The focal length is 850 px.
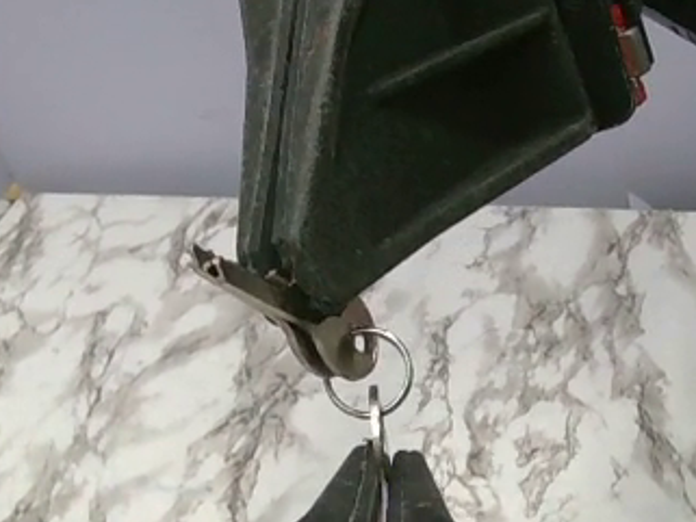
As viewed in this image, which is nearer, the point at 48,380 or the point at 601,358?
the point at 601,358

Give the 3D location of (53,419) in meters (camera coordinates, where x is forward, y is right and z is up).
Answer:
(0.687, -0.234, -0.127)

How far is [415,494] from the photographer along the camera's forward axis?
0.374ft

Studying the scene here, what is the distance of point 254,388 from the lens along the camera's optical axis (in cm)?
67.1

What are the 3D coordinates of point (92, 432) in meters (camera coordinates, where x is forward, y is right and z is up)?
(0.668, -0.198, -0.134)

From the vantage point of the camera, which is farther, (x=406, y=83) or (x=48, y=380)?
(x=48, y=380)

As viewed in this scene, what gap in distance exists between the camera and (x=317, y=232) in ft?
0.393

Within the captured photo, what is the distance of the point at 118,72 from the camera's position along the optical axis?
0.865 metres

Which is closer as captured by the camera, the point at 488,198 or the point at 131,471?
the point at 488,198

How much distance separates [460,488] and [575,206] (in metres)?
0.360

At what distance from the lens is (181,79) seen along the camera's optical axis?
851 mm

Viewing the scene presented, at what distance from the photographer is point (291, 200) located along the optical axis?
12.2 centimetres

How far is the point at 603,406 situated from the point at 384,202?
505 mm

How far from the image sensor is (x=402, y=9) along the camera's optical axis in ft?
0.489

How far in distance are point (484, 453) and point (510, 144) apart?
0.452 m

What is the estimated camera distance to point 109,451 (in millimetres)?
649

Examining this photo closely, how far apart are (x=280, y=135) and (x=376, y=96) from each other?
17 mm
